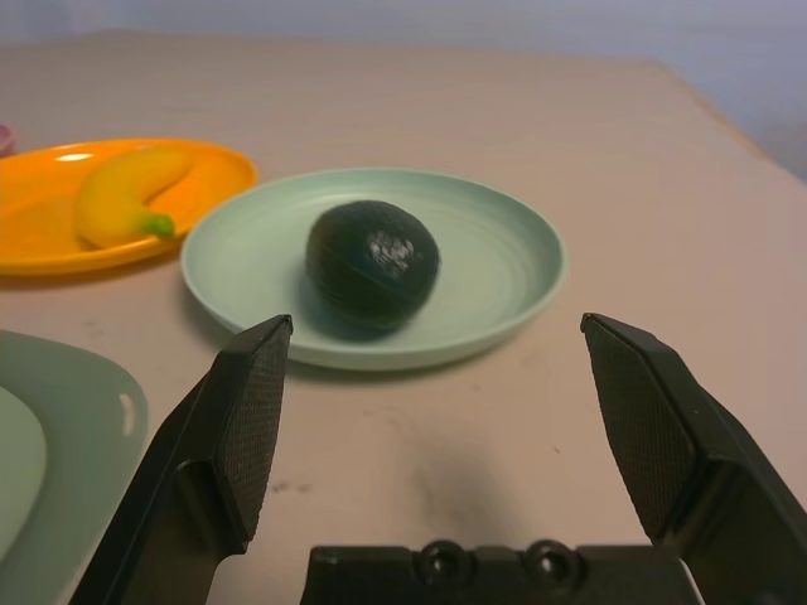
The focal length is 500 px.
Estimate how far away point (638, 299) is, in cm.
24.7
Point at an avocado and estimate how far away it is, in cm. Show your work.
Pixel: (371, 264)
Endpoints: (324, 213), (419, 308)
Apparent size = √((419 − 324)² + (308 − 213)²) = 134 px
Real size ≈ 5.5 cm
Depth = focal length × real size / apparent size = 500 × 5.5 / 134 = 20.5 cm
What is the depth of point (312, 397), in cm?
19.1
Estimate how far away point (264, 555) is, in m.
0.142
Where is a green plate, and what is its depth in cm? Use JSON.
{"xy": [506, 271], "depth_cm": 24.8}
